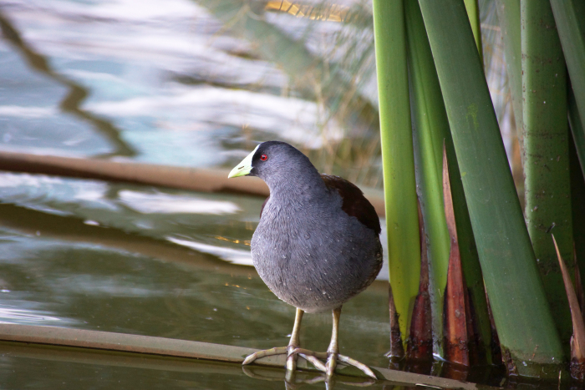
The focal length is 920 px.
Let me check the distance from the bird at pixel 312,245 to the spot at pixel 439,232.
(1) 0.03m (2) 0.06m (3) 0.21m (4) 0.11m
4
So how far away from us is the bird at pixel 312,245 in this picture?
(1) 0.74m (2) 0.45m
1
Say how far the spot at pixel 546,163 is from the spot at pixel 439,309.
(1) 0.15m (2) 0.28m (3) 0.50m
1
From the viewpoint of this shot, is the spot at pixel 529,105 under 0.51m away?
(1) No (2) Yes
1
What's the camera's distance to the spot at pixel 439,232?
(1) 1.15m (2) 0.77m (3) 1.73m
2
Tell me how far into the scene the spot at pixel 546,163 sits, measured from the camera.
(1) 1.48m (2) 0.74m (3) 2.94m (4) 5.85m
2
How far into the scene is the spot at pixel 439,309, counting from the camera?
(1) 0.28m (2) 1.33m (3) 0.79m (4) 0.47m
3
